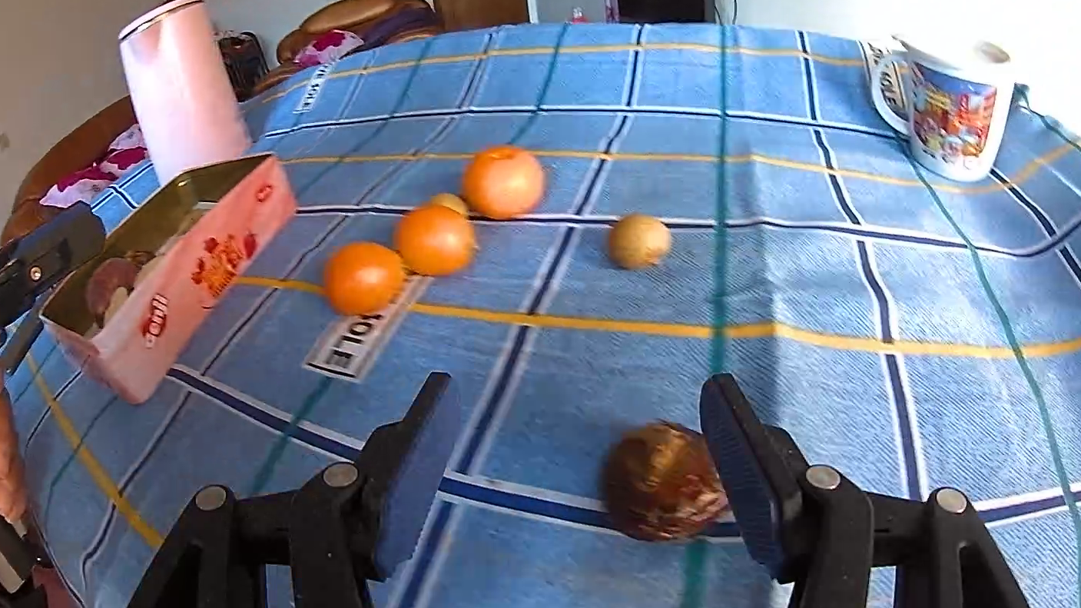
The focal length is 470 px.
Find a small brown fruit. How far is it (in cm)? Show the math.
Pixel: (638, 240)
Opposite edges: (608, 241), (671, 241)
Apparent size = 671 - 608 = 63 px
Real size ≈ 2.9 cm
Depth = focal length * real size / apparent size = 470 * 2.9 / 63 = 21.6 cm
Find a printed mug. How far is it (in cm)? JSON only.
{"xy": [950, 98], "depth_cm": 23.4}
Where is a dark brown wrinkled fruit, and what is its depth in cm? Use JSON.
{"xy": [664, 490], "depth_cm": 11.3}
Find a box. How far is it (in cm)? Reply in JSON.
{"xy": [250, 199], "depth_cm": 25.8}
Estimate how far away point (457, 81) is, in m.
0.43
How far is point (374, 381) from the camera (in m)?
0.18
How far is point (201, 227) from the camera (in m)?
0.22
